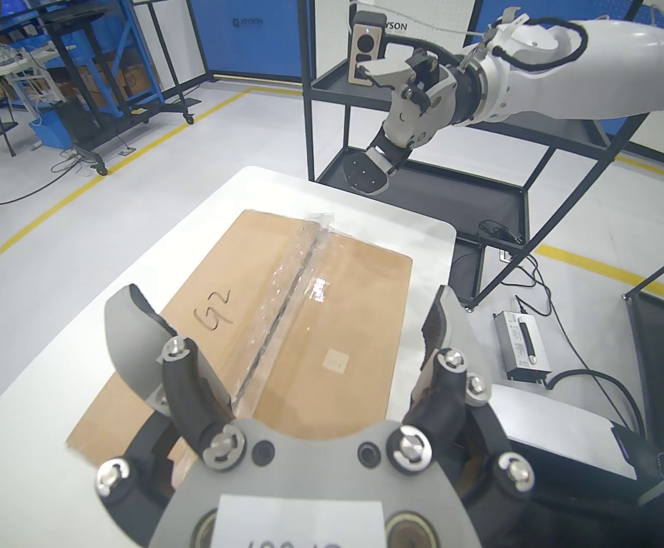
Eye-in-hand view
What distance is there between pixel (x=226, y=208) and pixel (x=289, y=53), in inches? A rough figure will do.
119
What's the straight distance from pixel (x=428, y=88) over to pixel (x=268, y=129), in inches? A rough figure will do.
95
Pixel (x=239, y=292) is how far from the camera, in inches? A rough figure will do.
11
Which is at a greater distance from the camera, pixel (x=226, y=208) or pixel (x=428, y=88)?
pixel (x=226, y=208)
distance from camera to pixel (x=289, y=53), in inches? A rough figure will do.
101
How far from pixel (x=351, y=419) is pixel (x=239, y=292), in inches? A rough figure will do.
6
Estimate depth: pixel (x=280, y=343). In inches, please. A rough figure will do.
9
